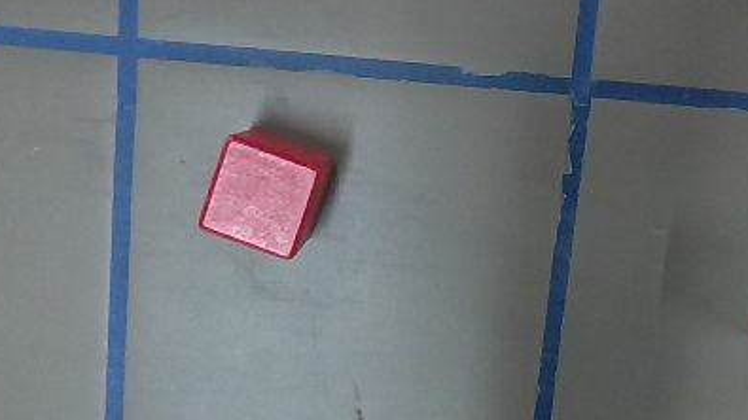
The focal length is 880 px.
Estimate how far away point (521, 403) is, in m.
0.493
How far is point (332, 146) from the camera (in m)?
0.468
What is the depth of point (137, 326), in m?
0.484
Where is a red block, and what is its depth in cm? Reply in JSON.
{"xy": [269, 180], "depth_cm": 42.2}
